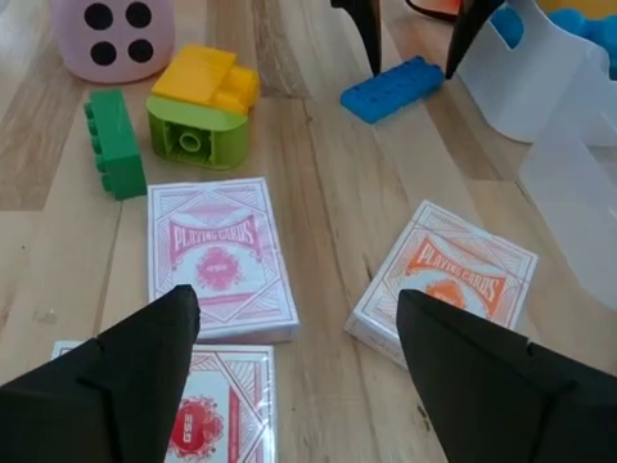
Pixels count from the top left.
Distance from the claw tips to the pink card pack near [214, 250] is estimated at 10.3 centimetres.
In the wrist camera image, the vertical offset of the yellow block near [202, 79] from the gripper's pointing line is 5.4 centimetres up.
The side offset from the fingertips to the yellow block near [202, 79] works out to 4.8 centimetres left.
Looking through the camera, the yellow block near [202, 79] is about 27.1 centimetres away.
The gripper is lined up with the green block near [120, 166] once it moves 8.6 centimetres left and 1.0 centimetres up.
